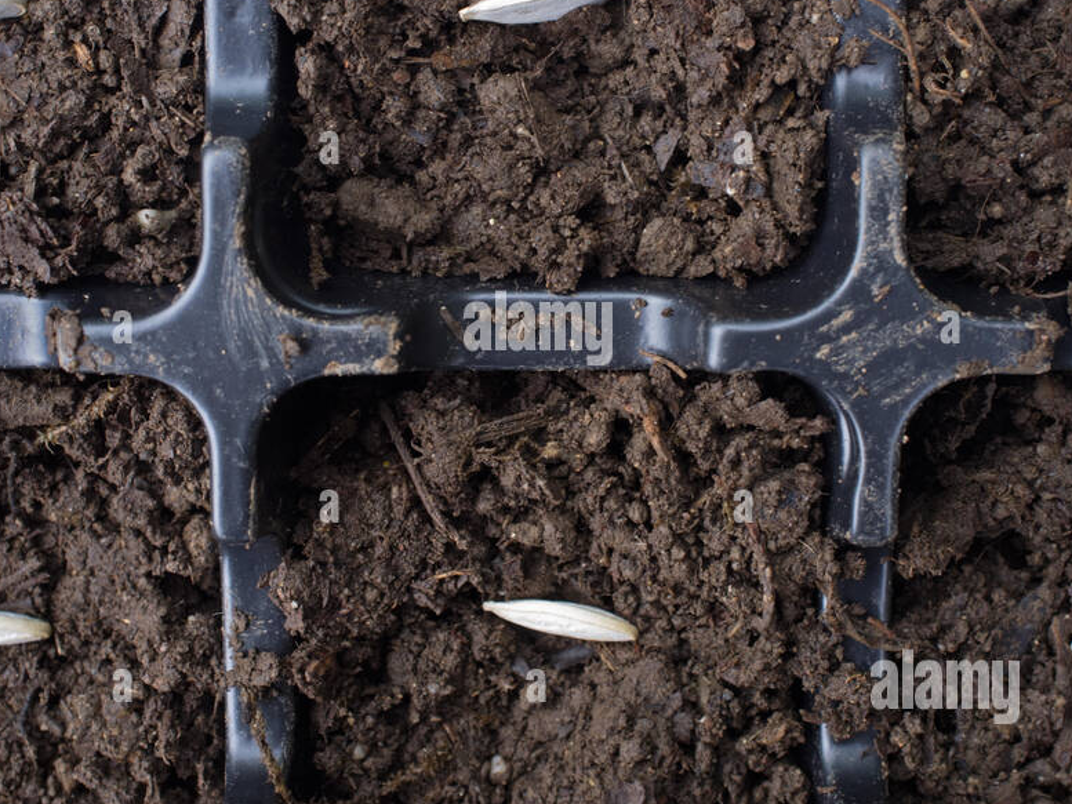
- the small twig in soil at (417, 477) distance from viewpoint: 0.089 metres
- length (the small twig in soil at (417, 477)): 0.011 metres
